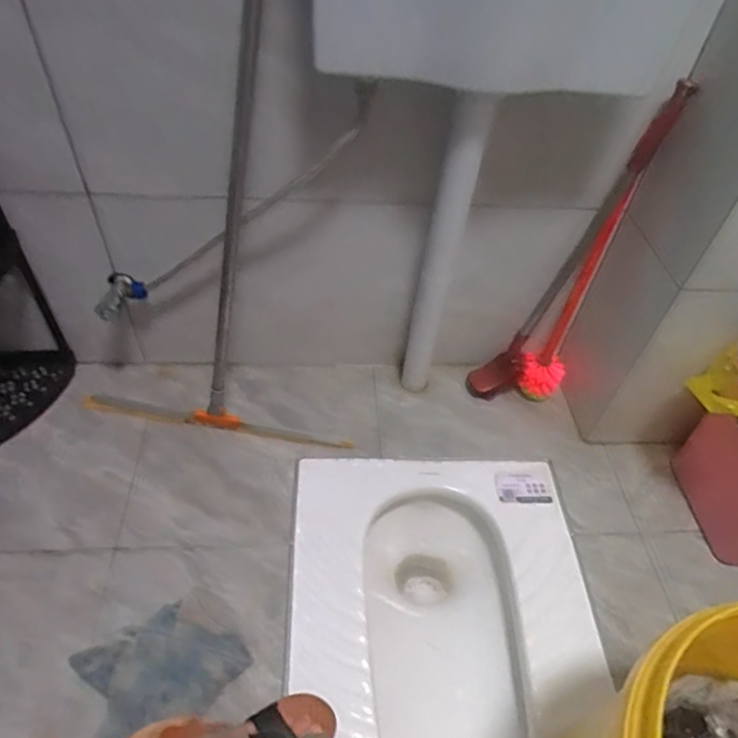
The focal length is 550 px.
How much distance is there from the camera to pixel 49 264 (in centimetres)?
82.8

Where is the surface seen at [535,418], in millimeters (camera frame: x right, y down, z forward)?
(300, 90, 984)

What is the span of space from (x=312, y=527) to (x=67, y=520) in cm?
36.3

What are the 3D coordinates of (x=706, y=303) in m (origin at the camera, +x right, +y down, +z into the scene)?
(0.453, -0.087, 0.731)

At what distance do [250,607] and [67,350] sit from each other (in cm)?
54.4

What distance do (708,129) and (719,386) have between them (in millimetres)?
340

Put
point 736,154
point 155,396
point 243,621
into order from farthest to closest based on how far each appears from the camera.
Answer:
1. point 155,396
2. point 243,621
3. point 736,154

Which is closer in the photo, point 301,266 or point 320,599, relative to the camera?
point 320,599

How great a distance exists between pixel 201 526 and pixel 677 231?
0.785 meters

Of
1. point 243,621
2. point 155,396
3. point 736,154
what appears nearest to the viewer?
point 736,154

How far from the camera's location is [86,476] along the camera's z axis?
854mm

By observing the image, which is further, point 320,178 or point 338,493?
point 338,493

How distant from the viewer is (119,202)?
77.1 centimetres

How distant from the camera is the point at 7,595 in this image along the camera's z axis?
28.83 inches

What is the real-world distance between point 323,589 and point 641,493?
53.1cm

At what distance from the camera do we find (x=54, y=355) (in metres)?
0.947

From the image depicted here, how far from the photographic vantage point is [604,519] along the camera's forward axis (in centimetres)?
86.3

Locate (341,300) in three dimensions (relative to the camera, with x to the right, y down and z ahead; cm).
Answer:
(-4.8, -12.1, 96.5)

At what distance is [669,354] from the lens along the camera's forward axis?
2.616 feet

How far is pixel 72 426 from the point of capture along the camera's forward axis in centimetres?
89.8

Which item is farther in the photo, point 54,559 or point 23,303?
point 23,303

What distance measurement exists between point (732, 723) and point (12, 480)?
0.962 m

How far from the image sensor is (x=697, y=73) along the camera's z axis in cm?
67.9
